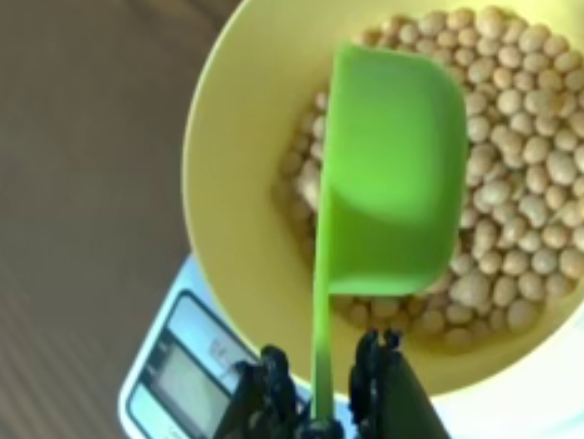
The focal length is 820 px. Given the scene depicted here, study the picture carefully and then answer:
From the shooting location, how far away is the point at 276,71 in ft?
0.759

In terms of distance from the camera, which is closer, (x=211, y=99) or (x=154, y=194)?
(x=211, y=99)

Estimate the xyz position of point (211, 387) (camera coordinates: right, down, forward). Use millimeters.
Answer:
(-27, 56, 285)

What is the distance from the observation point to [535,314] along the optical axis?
202 millimetres

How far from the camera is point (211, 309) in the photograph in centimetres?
28.6

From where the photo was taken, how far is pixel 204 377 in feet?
0.940

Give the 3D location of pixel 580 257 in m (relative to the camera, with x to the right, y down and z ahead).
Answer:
(0.071, 0.009, 0.199)

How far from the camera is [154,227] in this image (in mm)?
337

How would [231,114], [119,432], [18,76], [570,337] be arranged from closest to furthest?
[570,337] < [231,114] < [119,432] < [18,76]

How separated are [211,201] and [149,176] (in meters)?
0.127

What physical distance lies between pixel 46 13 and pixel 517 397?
29.6cm

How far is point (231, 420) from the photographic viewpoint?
80 mm

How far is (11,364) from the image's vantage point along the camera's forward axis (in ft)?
1.214

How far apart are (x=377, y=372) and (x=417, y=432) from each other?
13 millimetres

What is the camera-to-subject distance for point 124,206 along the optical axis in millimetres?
348

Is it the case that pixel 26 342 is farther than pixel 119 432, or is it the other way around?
pixel 26 342

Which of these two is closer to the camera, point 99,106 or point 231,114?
point 231,114

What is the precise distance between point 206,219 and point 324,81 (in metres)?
0.056

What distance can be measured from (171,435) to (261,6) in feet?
0.519

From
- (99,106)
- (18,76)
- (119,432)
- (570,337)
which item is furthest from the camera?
(18,76)

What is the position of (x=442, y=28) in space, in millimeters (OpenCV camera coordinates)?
(43, -54, 225)

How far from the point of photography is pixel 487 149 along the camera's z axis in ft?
0.691

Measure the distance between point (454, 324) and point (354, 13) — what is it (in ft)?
0.295
